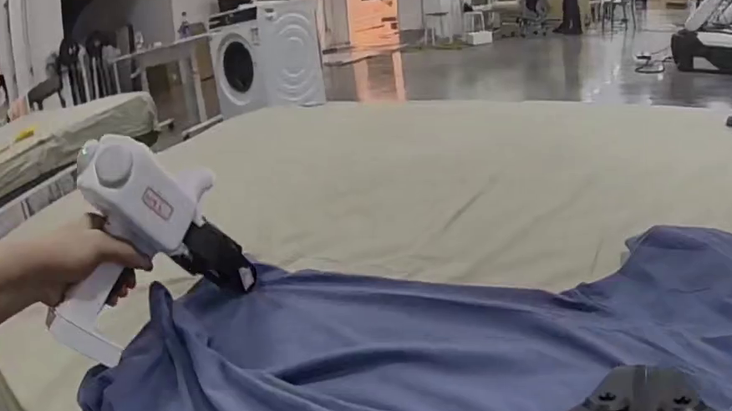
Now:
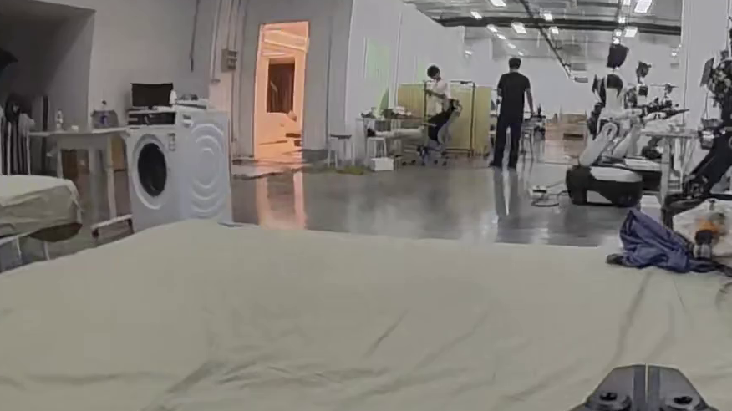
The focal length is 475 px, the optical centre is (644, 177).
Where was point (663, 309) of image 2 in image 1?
out of view
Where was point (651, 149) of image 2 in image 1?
out of view
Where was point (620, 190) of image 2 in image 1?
[728, 56]
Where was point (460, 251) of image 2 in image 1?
[557, 114]
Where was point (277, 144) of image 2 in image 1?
[373, 29]
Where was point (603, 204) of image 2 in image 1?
[711, 71]
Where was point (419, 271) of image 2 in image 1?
[509, 136]
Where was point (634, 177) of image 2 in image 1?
out of view
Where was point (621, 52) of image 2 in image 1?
out of view
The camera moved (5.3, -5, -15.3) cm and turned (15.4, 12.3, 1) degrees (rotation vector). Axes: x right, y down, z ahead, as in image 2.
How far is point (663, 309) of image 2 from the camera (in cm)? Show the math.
Same point in image 1: out of view, so can't triangulate
Depth by eye ≈ 87.5 cm
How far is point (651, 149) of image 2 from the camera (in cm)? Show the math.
Same point in image 1: out of view, so can't triangulate
Depth by eye ≈ 528.4 cm
